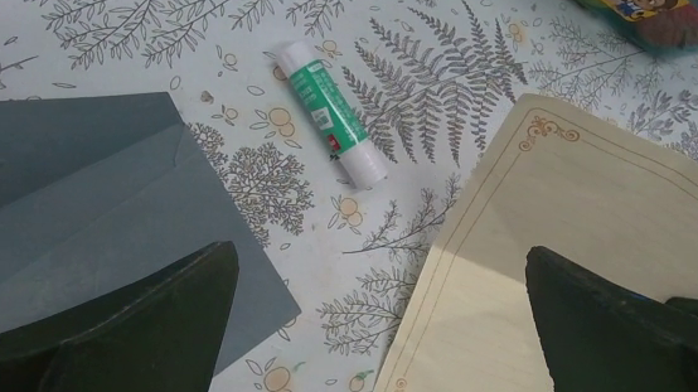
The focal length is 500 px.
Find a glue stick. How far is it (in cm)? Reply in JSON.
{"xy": [337, 122], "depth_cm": 25.3}
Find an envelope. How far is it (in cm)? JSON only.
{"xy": [107, 193], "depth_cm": 21.8}
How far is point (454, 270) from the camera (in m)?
0.271
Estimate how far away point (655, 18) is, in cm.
35.1
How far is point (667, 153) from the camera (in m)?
0.198
